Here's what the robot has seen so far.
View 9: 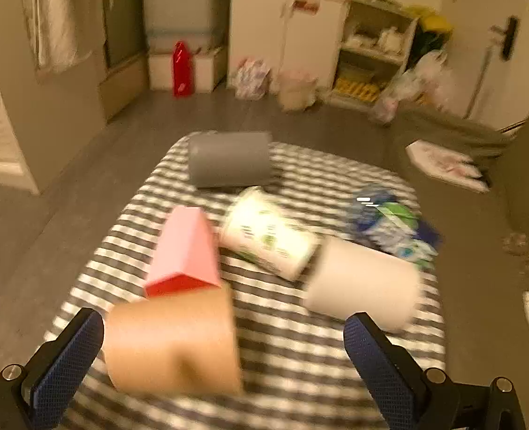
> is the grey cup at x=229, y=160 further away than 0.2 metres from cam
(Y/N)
Y.
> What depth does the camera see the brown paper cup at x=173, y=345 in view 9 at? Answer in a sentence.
It's about 0.155 metres away.
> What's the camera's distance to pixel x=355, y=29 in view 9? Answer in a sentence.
Pixel x=355, y=29 in view 9 sits about 1.646 metres away.
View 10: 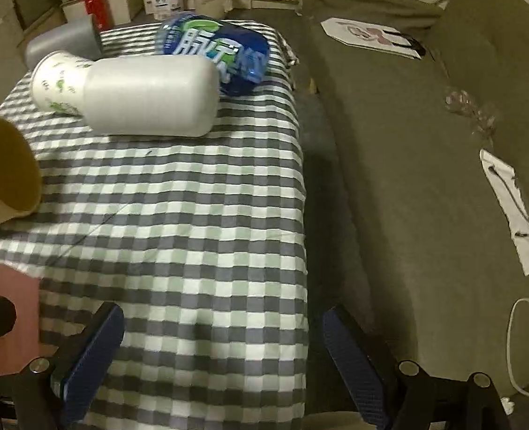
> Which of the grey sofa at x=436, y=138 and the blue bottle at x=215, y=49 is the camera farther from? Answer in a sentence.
The grey sofa is the more distant one.
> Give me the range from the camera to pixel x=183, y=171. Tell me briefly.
Roughly 0.215 metres.
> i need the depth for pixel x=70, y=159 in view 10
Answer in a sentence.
It's 0.215 metres away.
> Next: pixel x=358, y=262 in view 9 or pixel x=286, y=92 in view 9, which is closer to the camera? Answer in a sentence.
Pixel x=358, y=262 in view 9 is closest.
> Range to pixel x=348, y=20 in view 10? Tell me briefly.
Maybe 0.861 metres.
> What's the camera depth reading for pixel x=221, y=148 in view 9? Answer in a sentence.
Its depth is about 0.334 metres.
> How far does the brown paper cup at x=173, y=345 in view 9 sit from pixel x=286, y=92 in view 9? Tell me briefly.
Roughly 1.696 metres.
